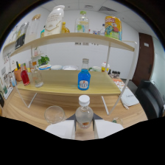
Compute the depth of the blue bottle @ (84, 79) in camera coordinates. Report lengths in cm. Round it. Approximately 19cm.
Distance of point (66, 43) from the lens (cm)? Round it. Its depth is about 160cm.
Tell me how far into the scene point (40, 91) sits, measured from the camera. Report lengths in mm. 191mm, roughly.
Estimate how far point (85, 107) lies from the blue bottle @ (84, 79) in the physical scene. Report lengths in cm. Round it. Somewhere around 10cm.
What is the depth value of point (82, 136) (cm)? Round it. It's roughly 20cm from the lens.
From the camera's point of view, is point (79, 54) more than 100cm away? Yes
